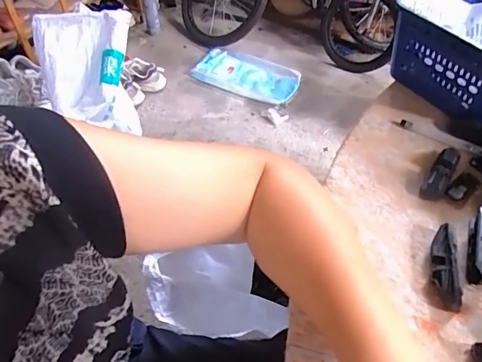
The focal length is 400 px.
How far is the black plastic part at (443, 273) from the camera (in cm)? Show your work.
Endpoints: (442, 224), (453, 311)
Physical size ≈ 7.3 cm
Size in the image = √((453 - 442)² + (311 - 224)²) = 88 px
Depth = focal length × physical size / size in the image = 400 × 7.3 / 88 = 33.2 cm
